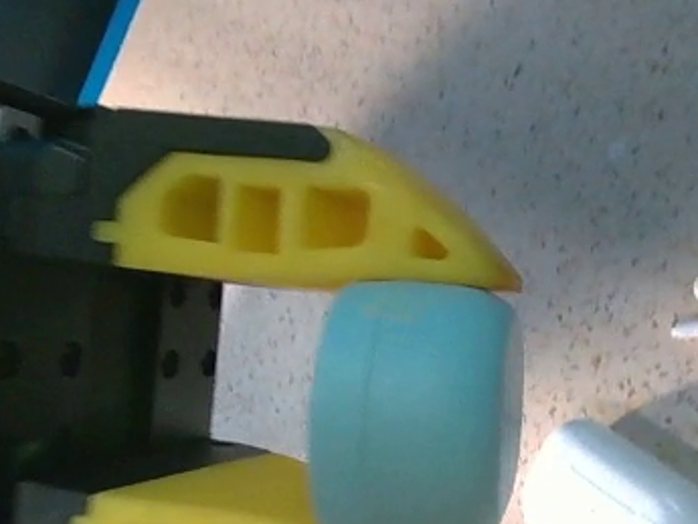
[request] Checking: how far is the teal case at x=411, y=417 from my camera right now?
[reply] Approx. 10.5 cm
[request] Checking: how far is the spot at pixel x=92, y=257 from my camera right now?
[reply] Approx. 12.7 cm
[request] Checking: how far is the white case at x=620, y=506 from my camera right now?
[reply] Approx. 24.3 cm
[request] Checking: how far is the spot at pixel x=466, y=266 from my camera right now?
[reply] Approx. 12.1 cm
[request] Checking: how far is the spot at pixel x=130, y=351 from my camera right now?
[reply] Approx. 16.2 cm
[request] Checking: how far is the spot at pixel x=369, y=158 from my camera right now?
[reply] Approx. 12.4 cm
